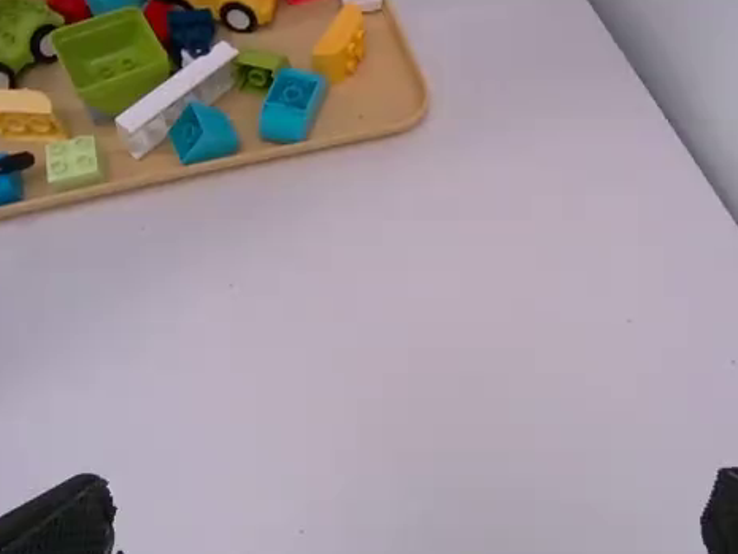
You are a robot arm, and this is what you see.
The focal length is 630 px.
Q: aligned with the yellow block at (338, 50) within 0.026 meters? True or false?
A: false
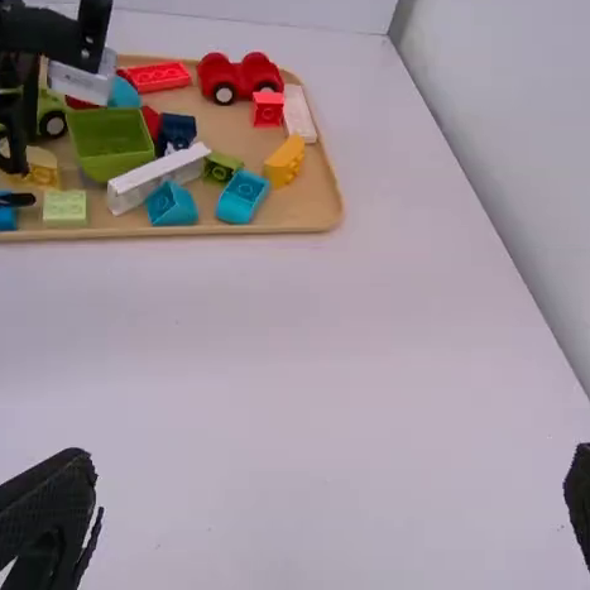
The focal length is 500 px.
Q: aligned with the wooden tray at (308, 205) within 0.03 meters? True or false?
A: false
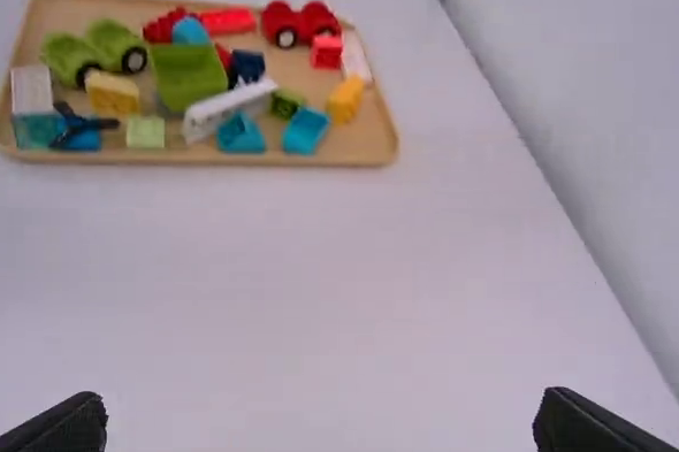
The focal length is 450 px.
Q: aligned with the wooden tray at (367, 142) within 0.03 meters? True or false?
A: false
